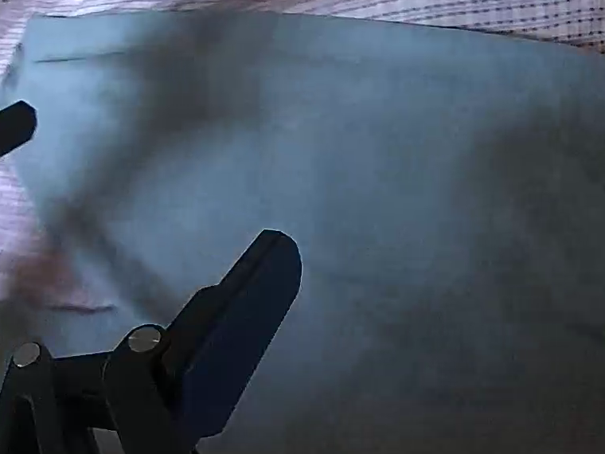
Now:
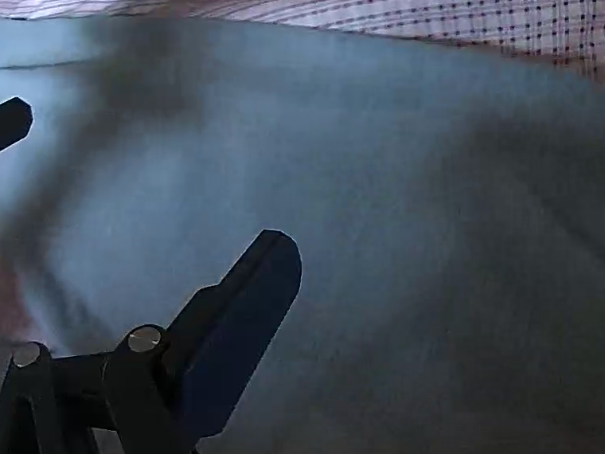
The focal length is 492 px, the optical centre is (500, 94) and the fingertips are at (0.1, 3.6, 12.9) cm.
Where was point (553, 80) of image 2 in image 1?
[569, 59]
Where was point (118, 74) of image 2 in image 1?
[172, 63]
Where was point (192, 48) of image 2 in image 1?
[246, 39]
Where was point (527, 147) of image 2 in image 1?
[546, 121]
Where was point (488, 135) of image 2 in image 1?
[513, 111]
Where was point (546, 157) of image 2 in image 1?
[562, 129]
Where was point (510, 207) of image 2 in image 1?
[529, 179]
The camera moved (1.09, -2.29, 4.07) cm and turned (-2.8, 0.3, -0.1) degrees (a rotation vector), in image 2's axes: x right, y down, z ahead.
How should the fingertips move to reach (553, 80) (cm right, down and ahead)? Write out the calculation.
Match in image 1: (569, 59)
Lens distortion: small
With the camera's turn undone = (569, 59) rotated by (2.8, -0.3, 0.1) degrees = (567, 35)
Parallax in y = 35 - 80 = -45 px
Pixels from centre = 35 - 94 = -59 px
Depth = (focal length × move down - pixels from centre × move ahead) / parallax = (492 × (-2.29) - (-59) × 4.07) / (-45) = (-1126.68 - (-240.13)) / (-45) = -886.55 / (-45) = 19.7 cm
Right of the camera = (x - centre x) × depth / focal length = (553 - 500) × 19.7 / 492 = 2.1 cm
Down from the camera = (y - centre y) × depth / focal length = (80 - 94) × 19.7 / 492 = -0.6 cm
From the fingertips = (right, down, depth) - fingertips = (2.1, -0.6, 19.7) - (0.1, 3.6, 12.9) = (2.0, -4.2, 6.8) cm
Between the fingers? no
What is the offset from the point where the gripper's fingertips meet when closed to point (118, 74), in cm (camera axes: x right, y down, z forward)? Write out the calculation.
Match in image 1: (172, 63)
Lens distortion: too large to triangulate
Estimated depth ≈ 23.5 cm
Right of the camera ≈ -23.6 cm
Down from the camera ≈ -1.3 cm
From the fingertips = (right, down, depth) - fingertips = (-23.6, -1.3, 23.5) - (0.1, 3.6, 12.9) = (-23.7, -4.9, 10.6) cm
Between the fingers? no
